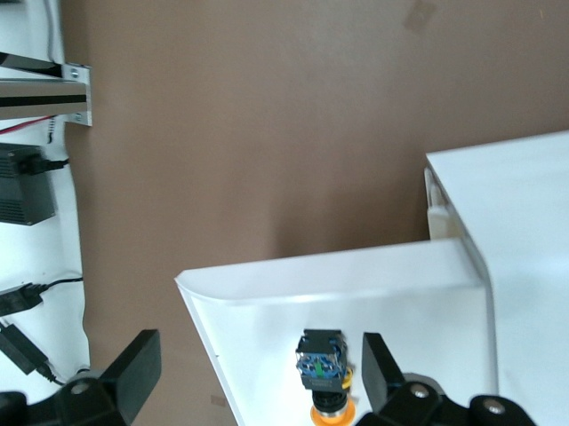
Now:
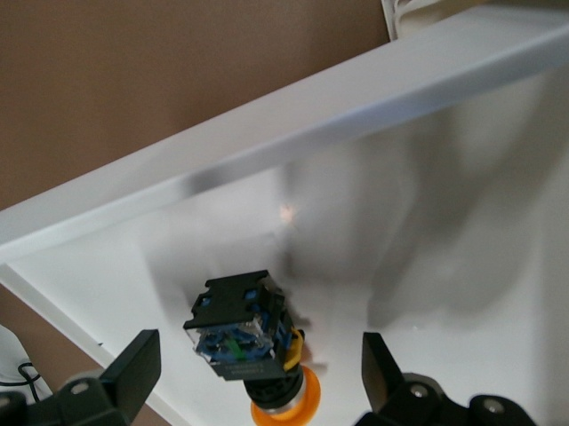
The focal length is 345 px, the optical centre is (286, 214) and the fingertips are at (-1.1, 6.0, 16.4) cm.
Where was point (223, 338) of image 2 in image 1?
[314, 361]
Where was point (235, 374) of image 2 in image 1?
[313, 385]
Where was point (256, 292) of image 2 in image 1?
[335, 340]
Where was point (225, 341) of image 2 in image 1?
[314, 363]
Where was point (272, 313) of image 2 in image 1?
[342, 354]
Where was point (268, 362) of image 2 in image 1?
[335, 380]
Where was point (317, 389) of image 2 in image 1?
[353, 410]
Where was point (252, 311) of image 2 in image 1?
[333, 349]
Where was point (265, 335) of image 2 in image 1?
[338, 363]
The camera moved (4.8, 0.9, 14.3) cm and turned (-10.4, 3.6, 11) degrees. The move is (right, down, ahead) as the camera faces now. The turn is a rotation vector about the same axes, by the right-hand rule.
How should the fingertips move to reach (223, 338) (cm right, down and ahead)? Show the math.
In image 1: (314, 361)
Lens distortion: small
With the camera's turn undone = (314, 361) rotated by (10.4, -3.6, -11) degrees = (311, 286)
Parallax in x = 311 - 223 = 88 px
Pixels from centre = 311 - 286 = 25 px
Depth = (focal length · move right - pixels from centre · move ahead) / parallax = (345 · 4.8 - 25 · 14.3) / 88 = (1656 - 357.5) / 88 = 1298.5 / 88 = 14.8 cm
Right of the camera = (x - centre x) · depth / focal length = (223 - 286) · 14.8 / 345 = -2.7 cm
Down from the camera = (y - centre y) · depth / focal length = (338 - 214) · 14.8 / 345 = 5.3 cm
From the fingertips = (right, down, depth) - fingertips = (-2.7, 5.3, 14.8) - (-1.1, 6.0, 16.4) = (-1.6, -0.7, -1.6) cm
Between the fingers? yes
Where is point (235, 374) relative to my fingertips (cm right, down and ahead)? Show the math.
In image 1: (313, 385)
Lens distortion: small
With the camera's turn undone = (313, 385) rotated by (10.4, -3.6, -11) degrees = (314, 307)
Parallax in x = 314 - 235 = 79 px
Pixels from centre = 314 - 286 = 28 px
Depth = (focal length · move right - pixels from centre · move ahead) / parallax = (345 · 4.8 - 28 · 14.3) / 79 = (1656 - 400.4) / 79 = 1255.6 / 79 = 15.9 cm
Right of the camera = (x - centre x) · depth / focal length = (235 - 286) · 15.9 / 345 = -2.4 cm
Down from the camera = (y - centre y) · depth / focal length = (374 - 214) · 15.9 / 345 = 7.4 cm
From the fingertips = (right, down, depth) - fingertips = (-2.4, 7.4, 15.9) - (-1.1, 6.0, 16.4) = (-1.3, 1.4, -0.5) cm
Between the fingers? maybe
